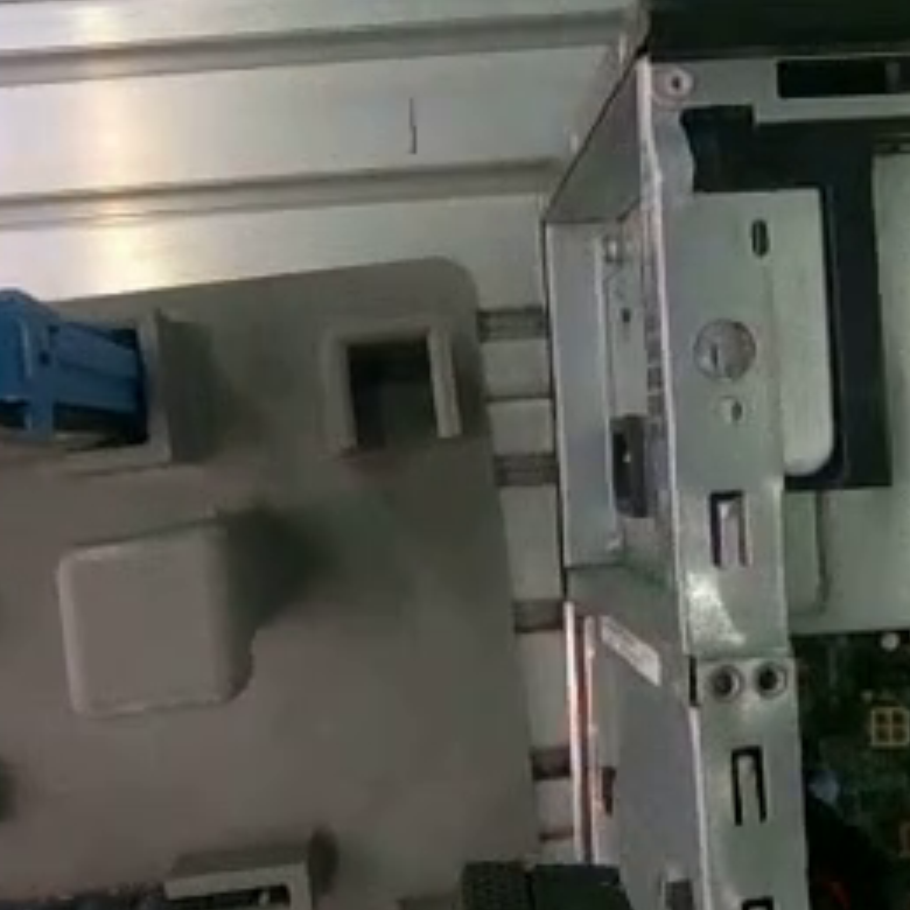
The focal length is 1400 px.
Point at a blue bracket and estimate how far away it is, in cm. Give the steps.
Position in the image: (12, 351)
Edge pixels: (35, 299), (35, 432)
Apparent span = 432 - 299 = 133 px
Actual span ~ 2.3 cm
Distance = focal length * actual span / apparent span = 1400 * 2.3 / 133 = 24.2 cm
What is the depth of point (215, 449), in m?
0.37
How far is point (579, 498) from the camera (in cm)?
36.7
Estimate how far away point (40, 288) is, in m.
0.38
